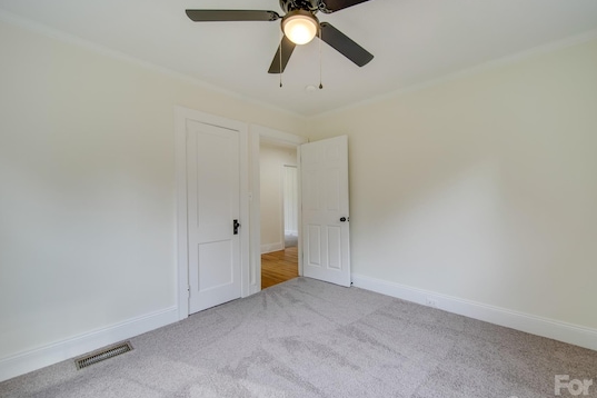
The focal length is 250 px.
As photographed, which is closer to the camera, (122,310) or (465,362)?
(465,362)

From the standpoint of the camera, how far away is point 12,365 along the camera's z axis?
1.86m

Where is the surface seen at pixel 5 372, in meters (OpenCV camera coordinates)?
(-1.99, 1.19, 1.83)

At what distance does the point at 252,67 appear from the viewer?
2.52m

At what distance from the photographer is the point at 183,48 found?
225cm

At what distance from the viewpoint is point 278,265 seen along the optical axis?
4.74 m

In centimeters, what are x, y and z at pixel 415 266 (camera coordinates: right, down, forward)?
(138, 79, 286)

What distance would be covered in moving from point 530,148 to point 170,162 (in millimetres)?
3362

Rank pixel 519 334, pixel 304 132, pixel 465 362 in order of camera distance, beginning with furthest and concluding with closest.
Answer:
pixel 304 132 → pixel 519 334 → pixel 465 362

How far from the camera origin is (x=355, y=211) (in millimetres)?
3454

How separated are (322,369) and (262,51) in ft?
8.51

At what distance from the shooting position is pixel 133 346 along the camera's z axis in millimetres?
2184

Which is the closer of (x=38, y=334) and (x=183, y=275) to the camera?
(x=38, y=334)

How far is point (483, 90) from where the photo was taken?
7.86 feet

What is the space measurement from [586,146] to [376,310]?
232cm

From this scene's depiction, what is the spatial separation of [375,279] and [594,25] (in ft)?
9.91

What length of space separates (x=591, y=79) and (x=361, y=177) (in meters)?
2.20

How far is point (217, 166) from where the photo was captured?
2960 millimetres

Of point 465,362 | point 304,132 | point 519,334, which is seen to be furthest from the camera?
point 304,132

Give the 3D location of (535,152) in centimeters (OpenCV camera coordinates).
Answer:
(209, -40, 210)

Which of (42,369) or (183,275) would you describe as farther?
(183,275)

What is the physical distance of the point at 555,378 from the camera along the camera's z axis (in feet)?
5.13

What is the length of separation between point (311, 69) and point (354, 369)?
265 centimetres
